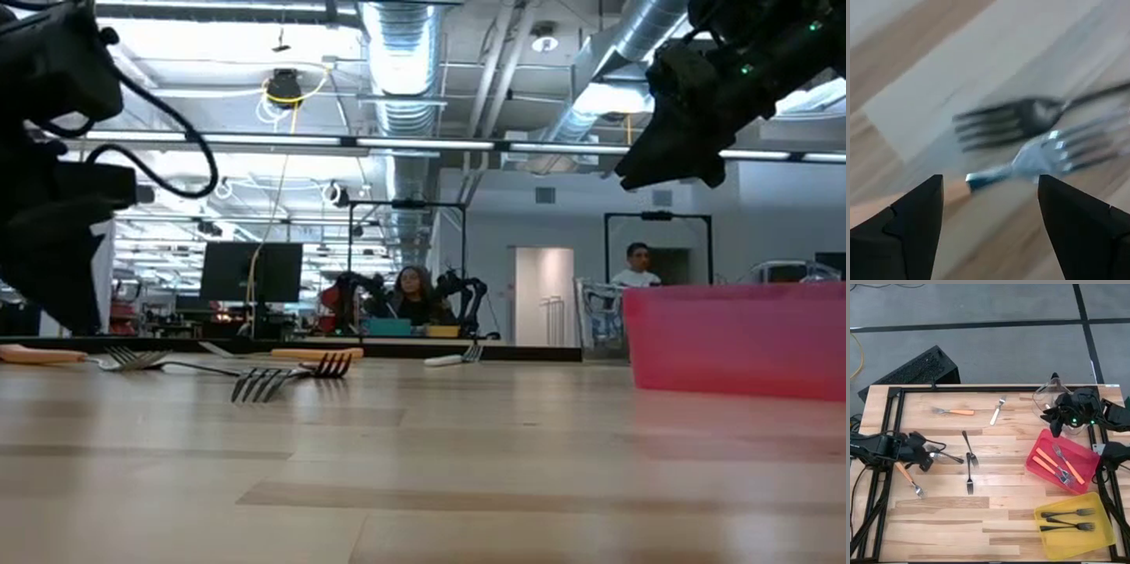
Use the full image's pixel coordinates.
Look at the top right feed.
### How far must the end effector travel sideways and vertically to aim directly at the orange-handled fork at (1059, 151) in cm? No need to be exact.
4 right, then 0 up

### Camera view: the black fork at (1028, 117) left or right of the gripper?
right

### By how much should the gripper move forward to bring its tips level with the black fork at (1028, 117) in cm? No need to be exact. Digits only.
4

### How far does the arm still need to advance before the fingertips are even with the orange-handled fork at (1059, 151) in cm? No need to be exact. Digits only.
3

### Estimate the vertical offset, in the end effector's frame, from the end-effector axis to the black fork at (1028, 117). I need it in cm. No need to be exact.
2 up

